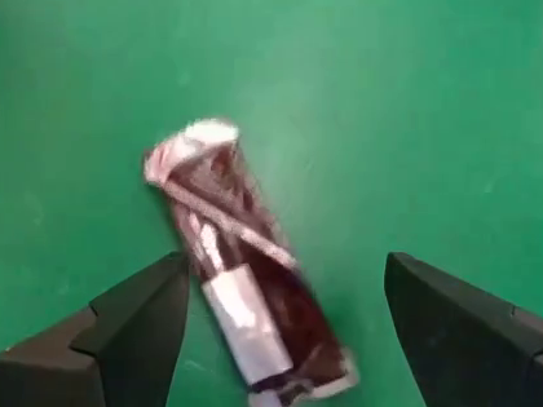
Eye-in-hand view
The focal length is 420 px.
pixel (x=51, y=259) z-depth (m): 0.119
pixel (x=186, y=339) z-depth (m): 0.120
pixel (x=303, y=104) z-depth (m): 0.149
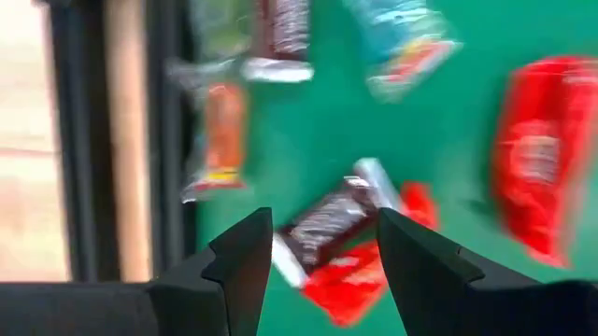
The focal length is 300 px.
pixel (x=391, y=236) z-depth (m): 0.093
pixel (x=21, y=207) z-depth (m): 0.199
pixel (x=578, y=50) z-depth (m): 0.130
